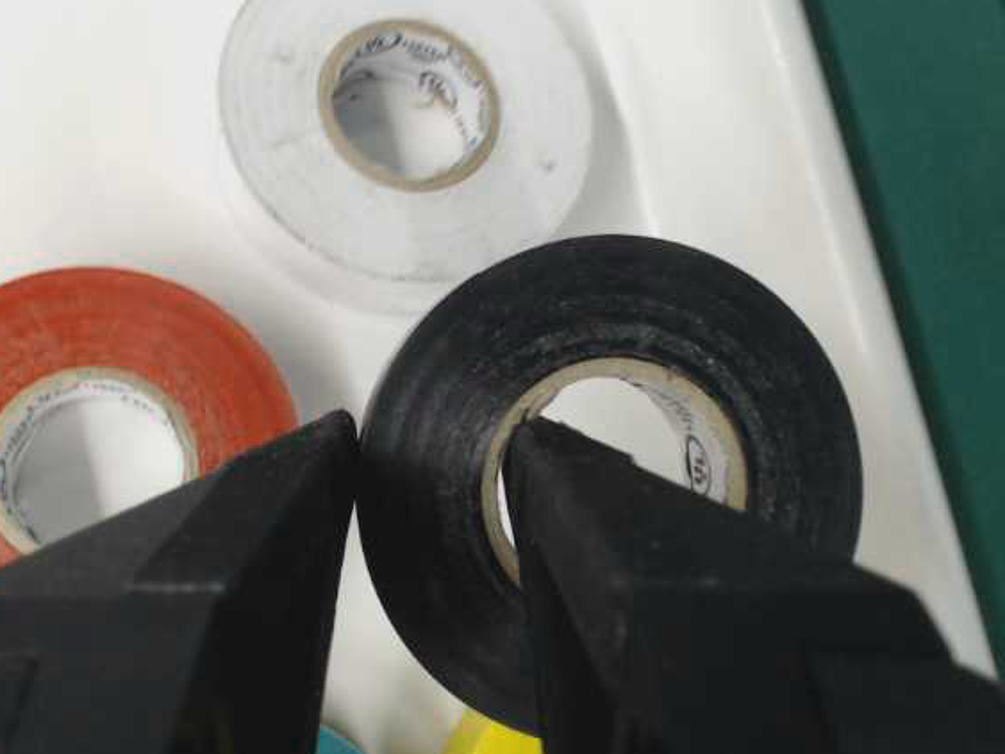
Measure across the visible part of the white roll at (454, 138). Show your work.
Real size ≈ 7.5 cm
Opposite edges: (227, 138), (589, 138)
Size in pixels = 589 - 227 = 362 px
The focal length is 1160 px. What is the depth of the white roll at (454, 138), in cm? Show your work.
Depth = focal length × real size / size in pixels = 1160 × 7.5 / 362 = 24.0 cm
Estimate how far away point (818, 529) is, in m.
0.157
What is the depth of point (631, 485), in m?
0.118
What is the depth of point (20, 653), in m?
0.081
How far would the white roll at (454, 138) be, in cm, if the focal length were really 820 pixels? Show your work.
Depth = focal length × real size / size in pixels = 820 × 7.5 / 362 = 17.0 cm
